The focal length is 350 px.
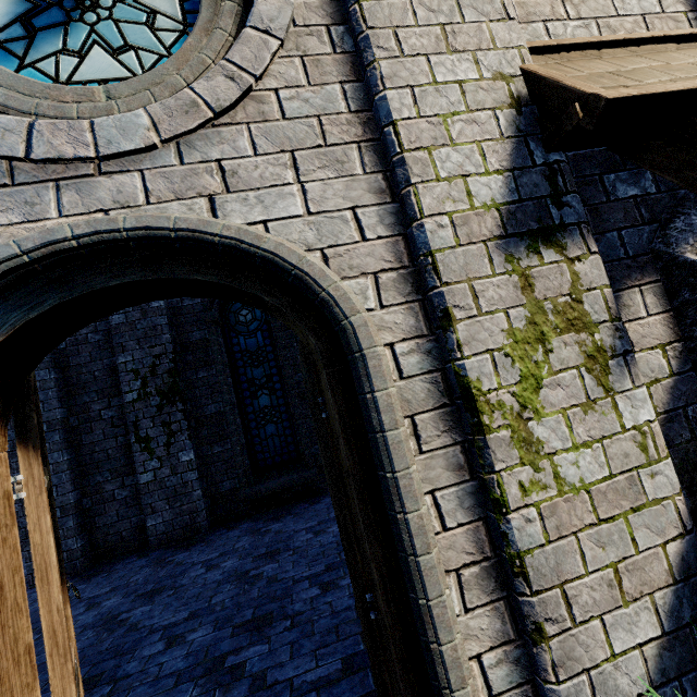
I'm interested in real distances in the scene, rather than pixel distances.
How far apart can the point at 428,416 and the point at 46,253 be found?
1.88 metres

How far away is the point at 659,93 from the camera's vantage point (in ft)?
5.38

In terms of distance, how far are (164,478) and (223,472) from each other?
101 centimetres

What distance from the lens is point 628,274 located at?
2.17 meters

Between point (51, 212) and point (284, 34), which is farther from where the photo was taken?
point (284, 34)

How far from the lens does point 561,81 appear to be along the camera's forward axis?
1797 millimetres

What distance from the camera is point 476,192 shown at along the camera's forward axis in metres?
1.86

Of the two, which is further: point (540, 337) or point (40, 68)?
point (40, 68)

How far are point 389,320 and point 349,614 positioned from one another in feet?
9.09

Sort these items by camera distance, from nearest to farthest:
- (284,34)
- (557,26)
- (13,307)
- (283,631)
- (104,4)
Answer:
(13,307) < (284,34) < (104,4) < (557,26) < (283,631)

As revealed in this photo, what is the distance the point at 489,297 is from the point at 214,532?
6577 millimetres

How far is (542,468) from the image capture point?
1.68 metres

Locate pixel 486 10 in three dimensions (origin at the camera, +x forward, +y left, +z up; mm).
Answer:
(2051, -811, 1990)

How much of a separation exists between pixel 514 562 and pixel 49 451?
24.8 ft

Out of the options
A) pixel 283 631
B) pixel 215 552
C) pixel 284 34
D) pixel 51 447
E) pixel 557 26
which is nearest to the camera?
pixel 284 34

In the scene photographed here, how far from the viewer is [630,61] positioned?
2.16 m

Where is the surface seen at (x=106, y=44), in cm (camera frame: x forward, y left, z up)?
(205, 143, 179)

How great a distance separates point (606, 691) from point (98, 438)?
764 cm

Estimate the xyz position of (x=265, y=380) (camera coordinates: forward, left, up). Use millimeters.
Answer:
(7543, 1803, -695)

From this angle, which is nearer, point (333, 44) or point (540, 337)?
point (540, 337)

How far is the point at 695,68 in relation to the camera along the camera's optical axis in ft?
6.70

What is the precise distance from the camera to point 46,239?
58.4 inches

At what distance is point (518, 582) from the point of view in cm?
161
